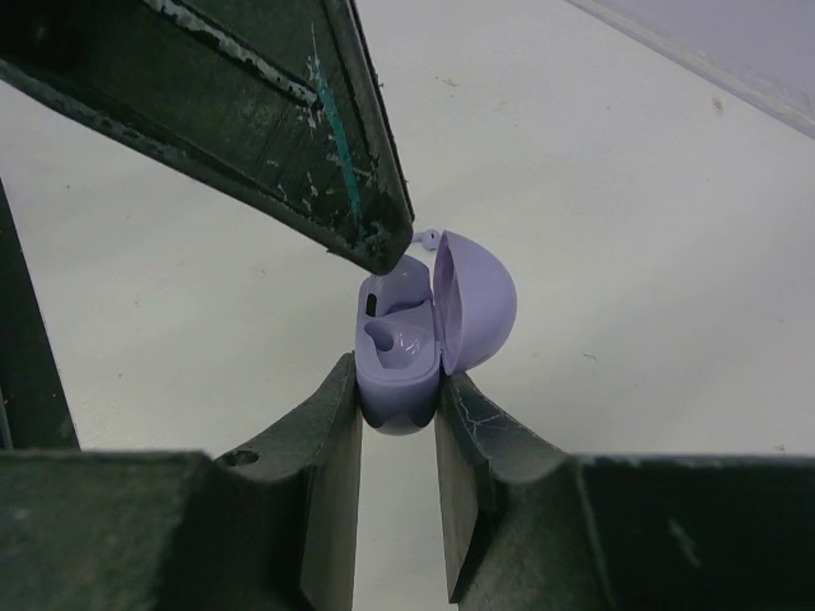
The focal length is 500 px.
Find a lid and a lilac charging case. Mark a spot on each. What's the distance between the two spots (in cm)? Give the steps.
Lid: pixel (474, 287), depth ≈ 11.4 cm
Lilac charging case: pixel (417, 331), depth ≈ 11.9 cm
Gap in the image plane ≈ 1.7 cm
Depth gap = 11.9 - 11.4 = 0.5 cm
Total distance = √(gap in the image plane² + depth gap²) = √(1.7² + 0.5²) = 1.8 cm
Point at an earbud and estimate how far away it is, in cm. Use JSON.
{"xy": [428, 238], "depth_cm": 39.1}
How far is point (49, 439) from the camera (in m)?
0.295
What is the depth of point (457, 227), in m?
0.410
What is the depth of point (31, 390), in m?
0.313
